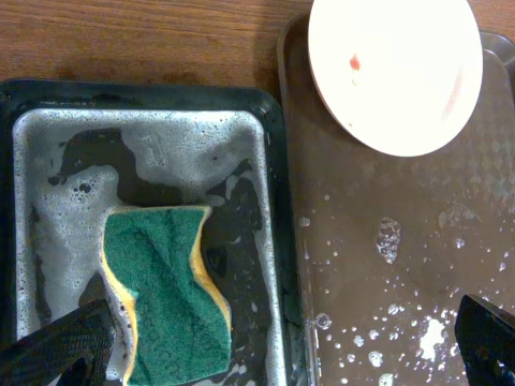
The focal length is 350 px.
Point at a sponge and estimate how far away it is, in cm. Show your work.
Pixel: (175, 306)
Edge pixels: (121, 301), (213, 285)
Span in pixels = √((213 - 121)² + (301 - 285)²) = 93 px
Physical span ≈ 5.8 cm
Distance = focal length · physical span / span in pixels = 350 · 5.8 / 93 = 21.8 cm
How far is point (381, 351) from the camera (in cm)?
30.5
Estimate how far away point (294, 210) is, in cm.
28.9
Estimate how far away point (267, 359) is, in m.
0.266
